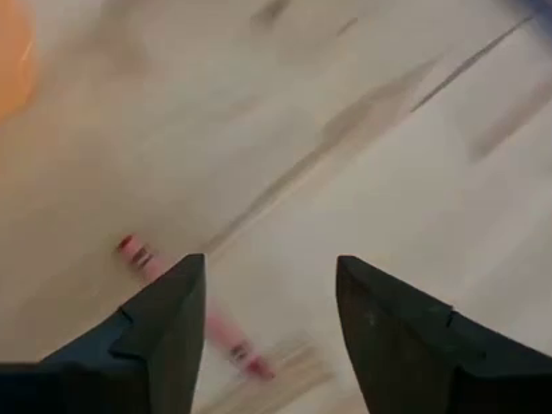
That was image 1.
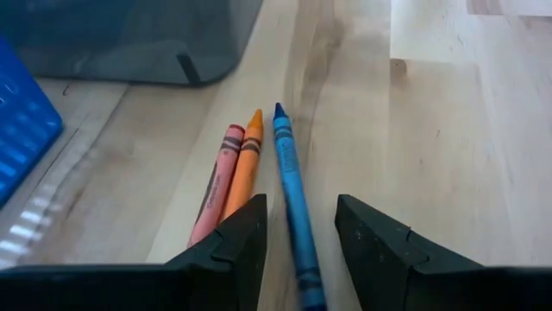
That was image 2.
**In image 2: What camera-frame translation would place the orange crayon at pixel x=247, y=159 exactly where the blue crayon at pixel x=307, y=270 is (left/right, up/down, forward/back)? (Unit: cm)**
2.3 cm to the right, 3.8 cm down and 2.1 cm back

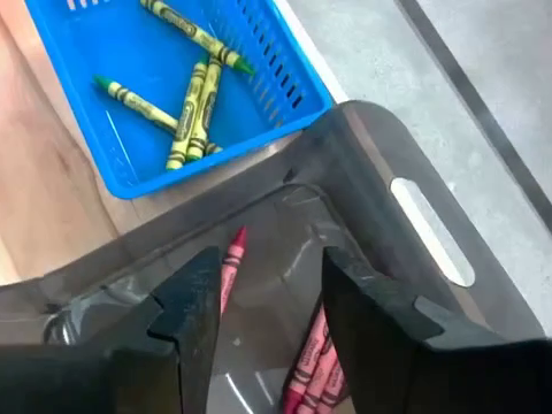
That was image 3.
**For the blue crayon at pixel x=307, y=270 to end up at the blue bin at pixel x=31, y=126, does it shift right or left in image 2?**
left

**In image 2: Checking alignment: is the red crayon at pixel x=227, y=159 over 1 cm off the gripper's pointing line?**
yes

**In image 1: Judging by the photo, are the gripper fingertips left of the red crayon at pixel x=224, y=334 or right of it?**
right

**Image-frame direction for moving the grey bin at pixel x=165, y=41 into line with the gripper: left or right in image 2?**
right

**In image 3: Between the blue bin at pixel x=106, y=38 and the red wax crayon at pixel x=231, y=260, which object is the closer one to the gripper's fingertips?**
the red wax crayon

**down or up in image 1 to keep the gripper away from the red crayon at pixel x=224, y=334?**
up

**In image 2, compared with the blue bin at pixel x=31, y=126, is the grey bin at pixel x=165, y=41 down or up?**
up

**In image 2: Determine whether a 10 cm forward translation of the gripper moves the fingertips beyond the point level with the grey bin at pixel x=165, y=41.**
yes

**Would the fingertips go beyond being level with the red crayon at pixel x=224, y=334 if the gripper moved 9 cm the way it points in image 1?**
yes

